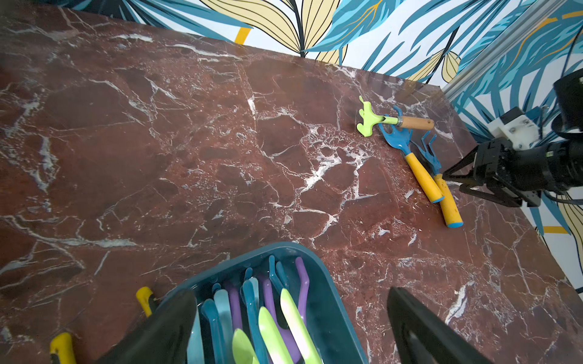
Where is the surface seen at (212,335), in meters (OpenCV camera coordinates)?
(-0.065, 0.119, 0.168)

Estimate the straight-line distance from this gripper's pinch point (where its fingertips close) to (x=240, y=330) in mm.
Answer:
102

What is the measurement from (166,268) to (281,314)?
0.430ft

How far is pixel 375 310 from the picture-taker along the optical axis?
275 mm

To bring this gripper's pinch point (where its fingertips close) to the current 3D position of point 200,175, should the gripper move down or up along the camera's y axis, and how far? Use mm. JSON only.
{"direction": "up", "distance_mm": 58}

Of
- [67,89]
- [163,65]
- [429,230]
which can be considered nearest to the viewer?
[67,89]

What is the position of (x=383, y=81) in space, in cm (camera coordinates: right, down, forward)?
(25.6, -26.0, 56.5)

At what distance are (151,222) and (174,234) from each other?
28mm

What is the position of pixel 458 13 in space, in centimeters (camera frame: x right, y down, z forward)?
(39.5, -37.2, 48.1)

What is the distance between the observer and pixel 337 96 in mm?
461

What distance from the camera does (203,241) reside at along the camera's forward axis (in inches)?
9.57

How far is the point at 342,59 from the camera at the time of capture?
1.685 feet

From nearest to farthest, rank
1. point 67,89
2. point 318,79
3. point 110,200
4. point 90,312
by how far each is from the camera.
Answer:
point 90,312 < point 110,200 < point 67,89 < point 318,79

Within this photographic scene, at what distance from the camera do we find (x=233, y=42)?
0.42 m

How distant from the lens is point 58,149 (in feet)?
0.77

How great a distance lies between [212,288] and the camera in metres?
0.20

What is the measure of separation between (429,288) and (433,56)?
572mm

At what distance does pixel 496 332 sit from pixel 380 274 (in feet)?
0.72

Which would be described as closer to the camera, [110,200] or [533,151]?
[110,200]

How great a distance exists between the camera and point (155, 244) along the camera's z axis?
8.89 inches

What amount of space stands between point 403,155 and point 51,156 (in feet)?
1.83

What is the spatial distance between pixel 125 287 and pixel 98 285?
22mm

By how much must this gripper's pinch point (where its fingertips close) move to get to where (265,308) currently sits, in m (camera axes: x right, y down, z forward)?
(-0.023, 0.057, 0.089)

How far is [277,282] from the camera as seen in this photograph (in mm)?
213

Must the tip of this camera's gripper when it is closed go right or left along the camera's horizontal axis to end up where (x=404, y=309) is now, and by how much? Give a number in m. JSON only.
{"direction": "right", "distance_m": 0.046}
